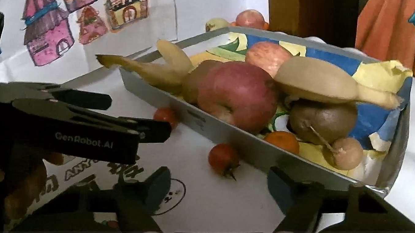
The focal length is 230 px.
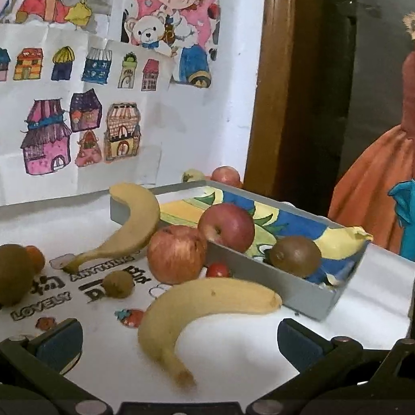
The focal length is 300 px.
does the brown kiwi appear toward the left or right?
Left.
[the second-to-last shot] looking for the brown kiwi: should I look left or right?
Right.
